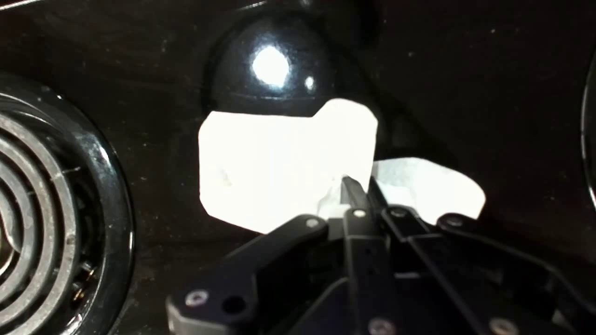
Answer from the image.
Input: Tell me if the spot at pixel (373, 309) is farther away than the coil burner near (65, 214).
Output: Nope.
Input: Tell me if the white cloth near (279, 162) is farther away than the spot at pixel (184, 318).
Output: Yep.
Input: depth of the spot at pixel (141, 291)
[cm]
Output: About 19.1 centimeters.
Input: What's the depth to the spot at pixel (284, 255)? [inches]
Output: About 4.1 inches.
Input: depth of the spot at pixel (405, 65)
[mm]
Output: About 174 millimeters.
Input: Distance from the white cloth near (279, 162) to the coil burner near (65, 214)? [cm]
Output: About 11.8 centimeters.
